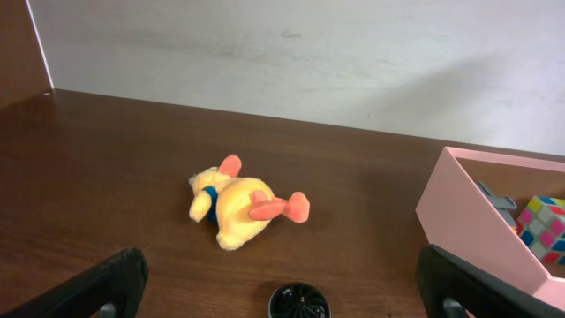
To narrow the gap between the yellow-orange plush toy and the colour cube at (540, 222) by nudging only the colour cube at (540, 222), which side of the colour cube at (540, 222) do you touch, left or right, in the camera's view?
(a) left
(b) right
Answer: b
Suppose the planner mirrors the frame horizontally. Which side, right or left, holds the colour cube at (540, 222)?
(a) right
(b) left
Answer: b
